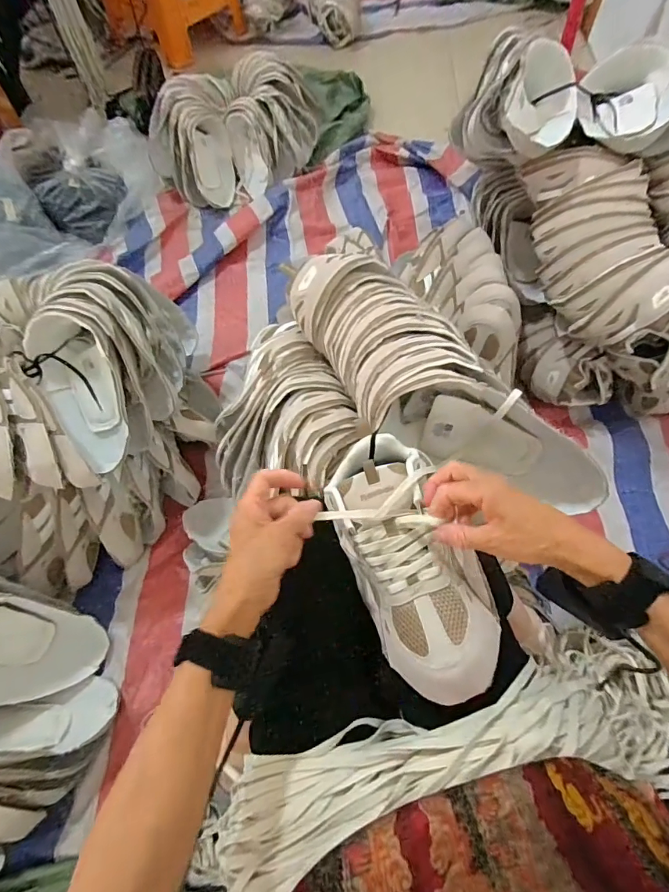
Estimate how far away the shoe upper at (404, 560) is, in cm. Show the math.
Endpoints: (356, 442), (477, 696)
Actual size ~ 26.9 cm
Size in pixels = sqrt((477 - 356)**2 + (696 - 442)**2) = 281 px
Focal length ~ 450 px
Distance from the camera = focal length * actual size / size in pixels = 450 * 26.9 / 281 = 43.1 cm
